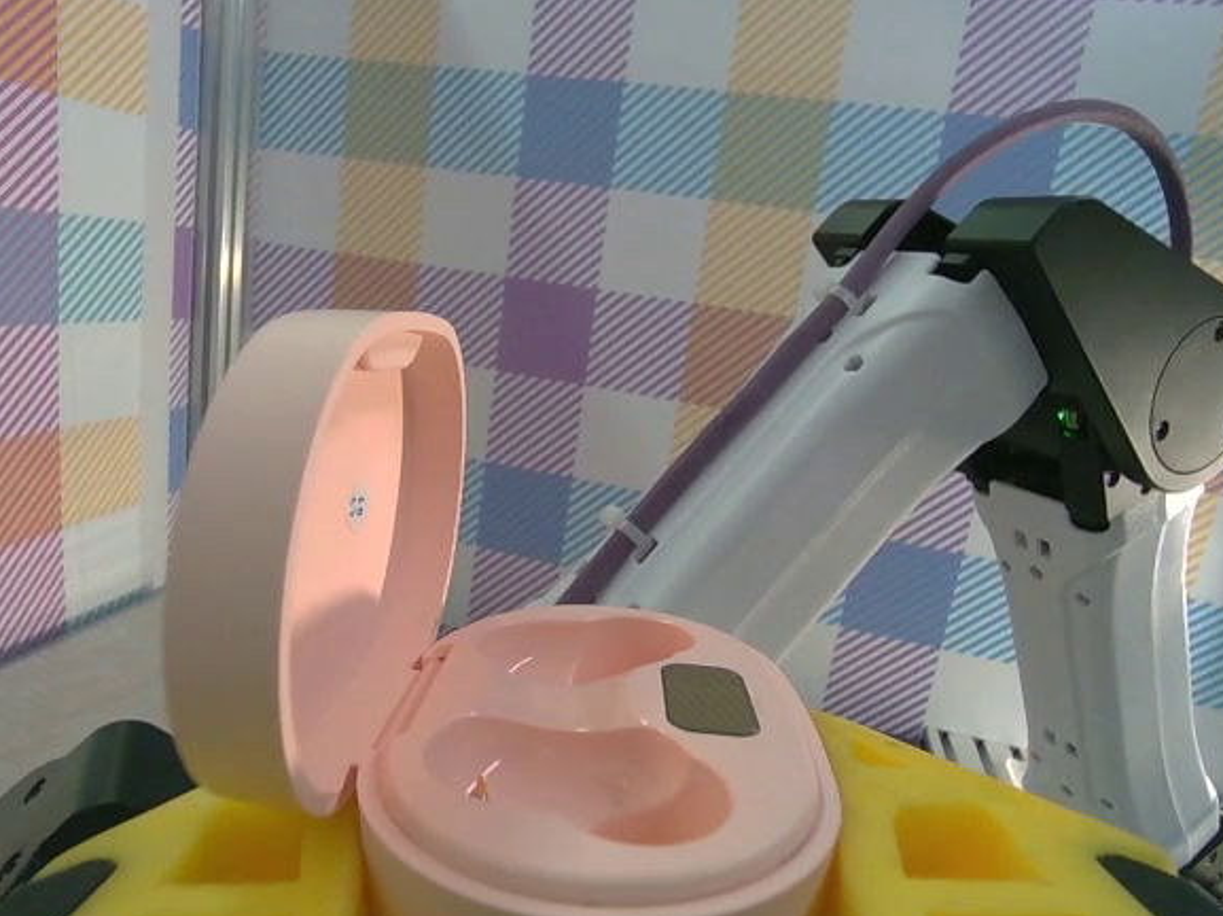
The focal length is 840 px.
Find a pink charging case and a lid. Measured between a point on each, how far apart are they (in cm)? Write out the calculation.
Pink charging case: pixel (590, 783), depth ~ 7.2 cm
Lid: pixel (325, 416), depth ~ 6.1 cm
Gap in the image plane ~ 3.7 cm
Depth gap = 7.2 - 6.1 = 1.1 cm
Distance = sqrt(gap in the image plane**2 + depth gap**2) = sqrt(3.7**2 + 1.1**2) = 3.9 cm
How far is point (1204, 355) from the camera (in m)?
0.242
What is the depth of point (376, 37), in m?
0.761
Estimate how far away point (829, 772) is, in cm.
7.2
